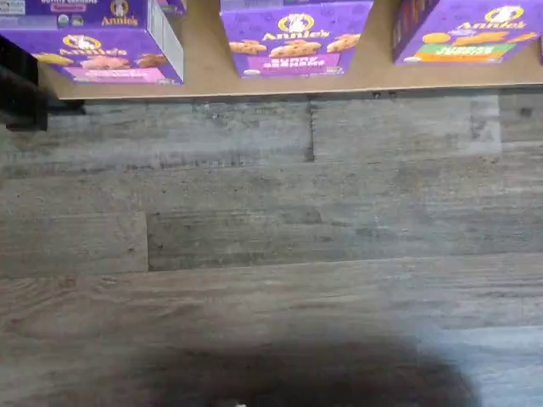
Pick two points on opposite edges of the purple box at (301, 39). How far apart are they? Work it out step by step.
Physical size ≈ 13.6 cm
Edge pixels: (228, 39), (359, 39)
Size in pixels = 359 − 228 = 131 px
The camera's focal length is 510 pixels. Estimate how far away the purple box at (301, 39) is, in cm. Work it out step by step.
Depth = focal length × physical size ÷ size in pixels = 510 × 13.6 ÷ 131 = 52.9 cm
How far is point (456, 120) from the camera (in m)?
0.73
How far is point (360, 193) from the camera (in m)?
0.72
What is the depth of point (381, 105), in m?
0.73
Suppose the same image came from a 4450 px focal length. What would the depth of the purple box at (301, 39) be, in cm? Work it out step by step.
Depth = focal length × physical size ÷ size in pixels = 4450 × 13.6 ÷ 131 = 462.0 cm
